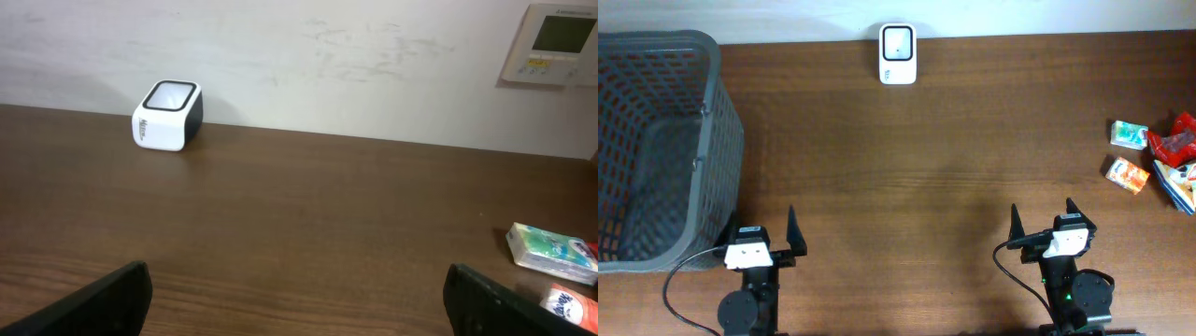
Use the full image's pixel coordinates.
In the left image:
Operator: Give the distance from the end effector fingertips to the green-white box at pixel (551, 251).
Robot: 36.1 centimetres, roughly.
